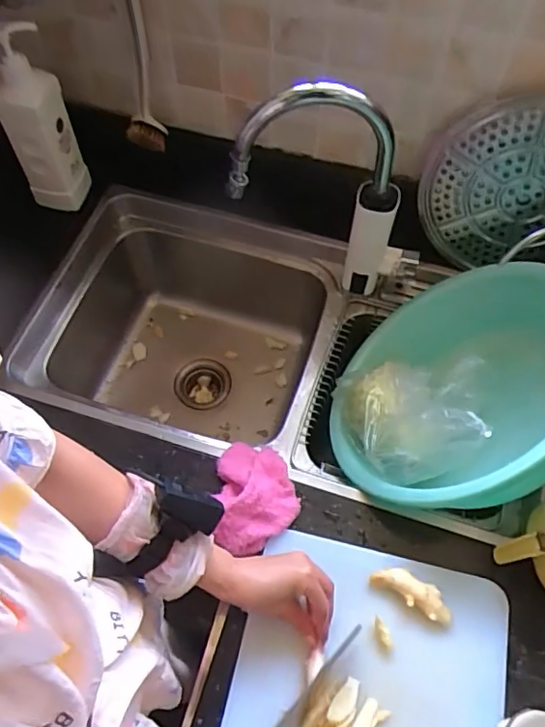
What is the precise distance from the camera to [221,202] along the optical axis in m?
0.974

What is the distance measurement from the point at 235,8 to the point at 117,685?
0.767 m

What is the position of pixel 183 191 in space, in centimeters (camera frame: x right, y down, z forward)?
(-15.5, -29.6, 97.8)

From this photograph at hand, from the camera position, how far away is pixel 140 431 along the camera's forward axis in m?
0.773

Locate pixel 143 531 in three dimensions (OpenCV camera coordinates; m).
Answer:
(-0.123, 0.160, 0.527)

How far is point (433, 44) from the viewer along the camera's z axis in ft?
2.171

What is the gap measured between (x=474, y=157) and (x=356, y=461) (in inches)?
17.38

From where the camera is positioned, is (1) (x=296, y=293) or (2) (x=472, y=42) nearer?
(2) (x=472, y=42)

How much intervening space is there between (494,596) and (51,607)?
0.522m

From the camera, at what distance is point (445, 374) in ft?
2.619

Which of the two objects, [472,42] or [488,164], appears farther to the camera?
[488,164]

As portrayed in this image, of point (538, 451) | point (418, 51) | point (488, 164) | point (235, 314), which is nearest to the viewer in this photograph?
point (538, 451)

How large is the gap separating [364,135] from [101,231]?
0.483 meters

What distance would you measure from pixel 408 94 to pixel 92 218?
0.571m

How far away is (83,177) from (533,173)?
700 millimetres

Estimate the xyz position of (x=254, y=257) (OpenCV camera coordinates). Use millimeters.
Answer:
(-32, -184, 988)

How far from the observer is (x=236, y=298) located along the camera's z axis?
1.067 metres

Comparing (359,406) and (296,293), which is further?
(296,293)

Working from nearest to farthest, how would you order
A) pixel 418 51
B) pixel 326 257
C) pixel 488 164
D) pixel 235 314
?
pixel 418 51
pixel 488 164
pixel 326 257
pixel 235 314

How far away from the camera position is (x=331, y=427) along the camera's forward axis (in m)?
0.837

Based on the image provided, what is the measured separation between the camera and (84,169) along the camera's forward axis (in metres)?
0.956

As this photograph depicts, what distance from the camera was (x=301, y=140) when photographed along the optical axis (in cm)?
86.2

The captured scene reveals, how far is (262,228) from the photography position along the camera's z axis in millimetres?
969
